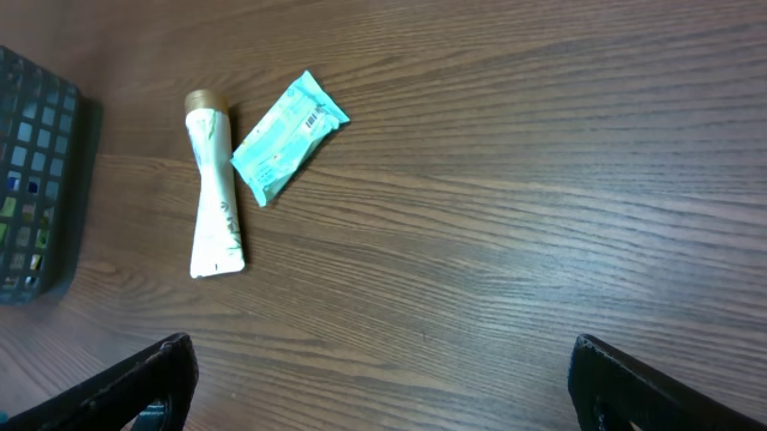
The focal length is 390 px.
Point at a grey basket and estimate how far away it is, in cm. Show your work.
Pixel: (46, 129)
Edges: (50, 73), (50, 289)
Size in pixels = 289 - 73 = 216 px
Physical size: about 32.5 cm
Depth = focal length * physical size / size in pixels = 390 * 32.5 / 216 = 58.7 cm
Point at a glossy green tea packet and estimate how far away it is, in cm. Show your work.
Pixel: (305, 115)
Edges: (244, 179), (328, 94)
Size in pixels = sqrt((328 - 244)^2 + (179 - 94)^2) = 120 px
Physical size: about 12.5 cm
Depth = focal length * physical size / size in pixels = 390 * 12.5 / 120 = 40.6 cm
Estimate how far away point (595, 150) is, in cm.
28.2
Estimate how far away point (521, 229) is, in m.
0.295
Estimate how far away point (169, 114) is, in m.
0.558
